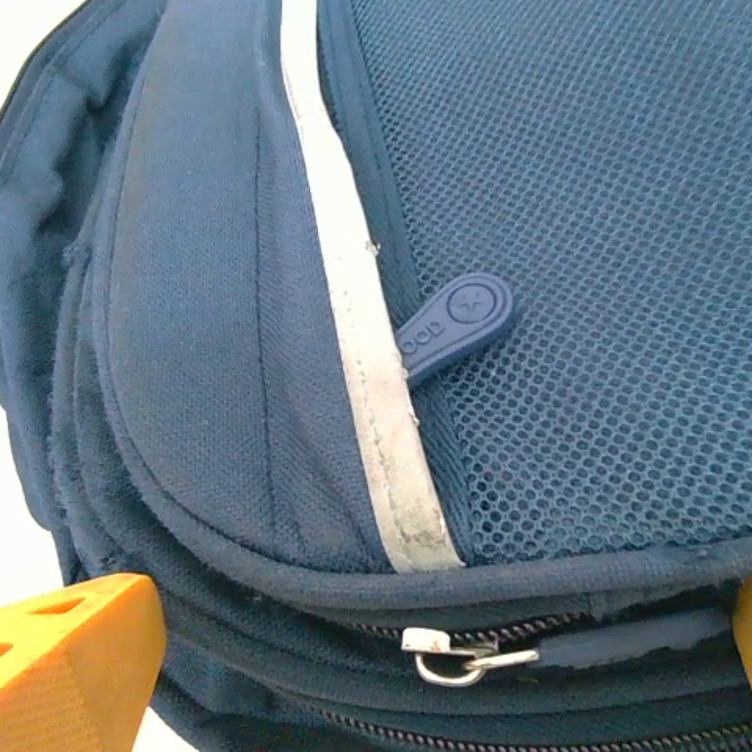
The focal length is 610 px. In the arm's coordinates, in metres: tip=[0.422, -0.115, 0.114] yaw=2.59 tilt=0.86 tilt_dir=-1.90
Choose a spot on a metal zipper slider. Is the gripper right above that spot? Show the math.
Metal zipper slider: pixel (450, 649)
Going straight down, the gripper lands at: (442, 594)
Gap right in the picture ≈ 0.001 m
Gap up in the picture ≈ -0.008 m
Picture right, in the arm's axes = (cos(yaw), sin(yaw)) = (cos(2.59), sin(2.59)) = (-0.852, 0.524)
Picture up, in the arm's axes = (-sin(yaw), cos(yaw)) = (-0.524, -0.852)
Move = gap right × picture right + gap up × picture up = 0.001 × (-0.852, 0.524) + (-0.008) × (-0.524, -0.852) = (0.003, 0.007) m
Target = tip + move = (0.422, -0.115) + (0.003, 0.007) = (0.425, -0.108) m
Distance to move = √(0.003² + 0.007²) = 0.008 m
Lined up (within 0.02 m)? 0.008 < 0.02, so yes
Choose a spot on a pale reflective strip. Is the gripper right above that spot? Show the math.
Pale reflective strip: pixel (364, 347)
Going straight down, the gripper lands at: (442, 594)
Gap right in the picture ≈ -0.010 m
Gap up in the picture ≈ 0.037 m
Picture right, in the arm's axes = (cos(yaw), sin(yaw)) = (cos(2.59), sin(2.59)) = (-0.852, 0.524)
Picture up, in the arm's axes = (-sin(yaw), cos(yaw)) = (-0.524, -0.852)
Move = gap right × picture right + gap up × picture up = -0.010 × (-0.852, 0.524) + 0.037 × (-0.524, -0.852) = (-0.011, -0.037) m
Target = tip + move = (0.422, -0.115) + (-0.011, -0.037) = (0.411, -0.152) m
Distance to move = √((-0.011)² + (-0.037)²) = 0.039 m
Lined up (within 0.02 m)? 0.039 ≥ 0.02, so no
